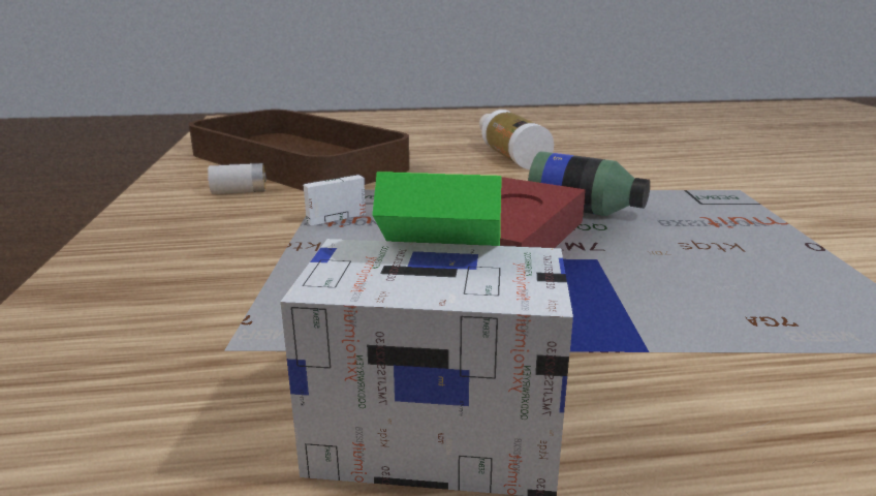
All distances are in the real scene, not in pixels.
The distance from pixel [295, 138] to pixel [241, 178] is 27 cm.
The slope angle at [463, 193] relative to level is 50°.
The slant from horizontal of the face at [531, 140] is 90°.
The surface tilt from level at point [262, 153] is 90°.
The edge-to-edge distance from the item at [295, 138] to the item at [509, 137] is 12 cm.
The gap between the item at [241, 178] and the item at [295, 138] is 2 cm.
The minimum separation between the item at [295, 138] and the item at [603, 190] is 19 cm.
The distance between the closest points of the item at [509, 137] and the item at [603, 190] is 11 cm.
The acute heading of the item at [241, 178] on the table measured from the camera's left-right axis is 11°.
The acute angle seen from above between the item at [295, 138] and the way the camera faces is 49°.
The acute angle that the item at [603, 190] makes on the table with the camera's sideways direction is 31°.
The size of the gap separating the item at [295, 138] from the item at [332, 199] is 8 cm.
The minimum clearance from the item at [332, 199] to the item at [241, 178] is 12 cm.
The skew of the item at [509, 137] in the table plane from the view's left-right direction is 74°.
